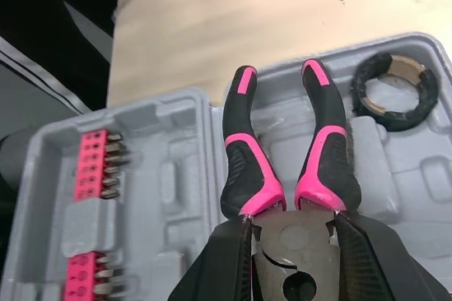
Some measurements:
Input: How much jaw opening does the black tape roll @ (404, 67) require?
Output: 4 cm.
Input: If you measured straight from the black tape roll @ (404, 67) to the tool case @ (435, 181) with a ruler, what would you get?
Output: 7 cm.
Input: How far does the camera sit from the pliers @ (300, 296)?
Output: 9 cm.
